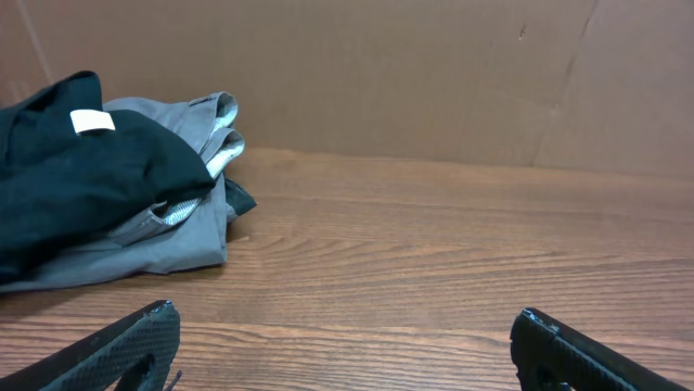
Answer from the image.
Direction to move the gripper sideways, away from the small white label at (90, 120): right.
The vertical direction in the picture that takes the small white label at (90, 120) to the black cloth at (80, 179) is down.
Horizontal side of the fingertips where the black cloth at (80, 179) appears: left
